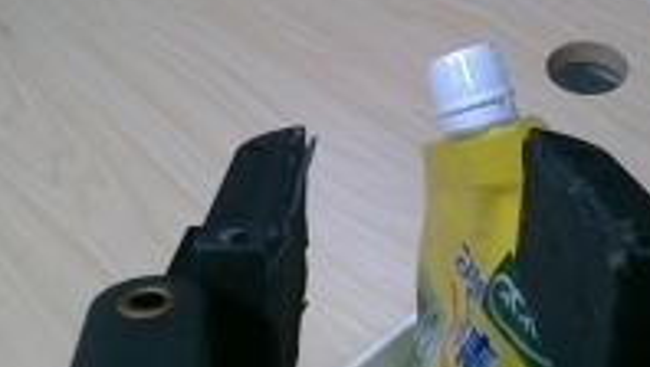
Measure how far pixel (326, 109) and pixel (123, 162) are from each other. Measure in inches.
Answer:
5.3
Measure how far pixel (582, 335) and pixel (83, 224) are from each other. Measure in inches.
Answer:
15.4
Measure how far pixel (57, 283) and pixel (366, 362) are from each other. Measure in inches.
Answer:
8.1
